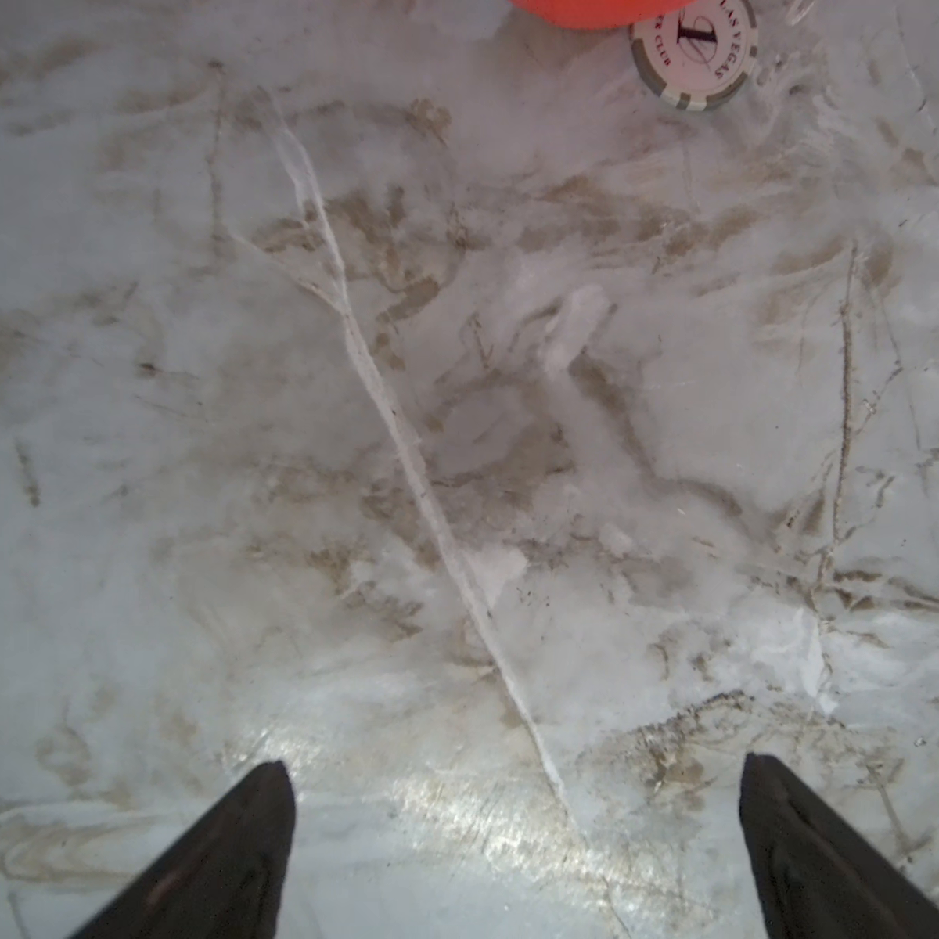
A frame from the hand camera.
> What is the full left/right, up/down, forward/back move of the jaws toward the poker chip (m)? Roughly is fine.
From the current fingertip position, the poker chip is reached by moving 0.06m right, 0.13m up and 0.14m forward.
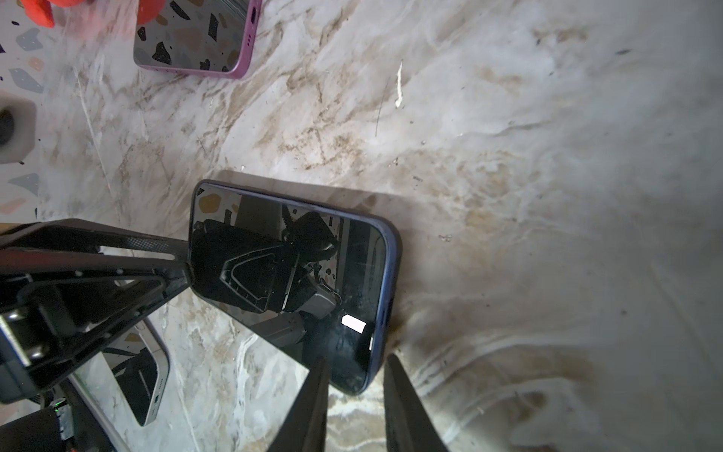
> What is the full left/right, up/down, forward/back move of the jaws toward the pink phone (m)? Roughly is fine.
From the current fingertip position, the pink phone is reached by moving 0.11m left, 0.12m up and 0.15m forward.
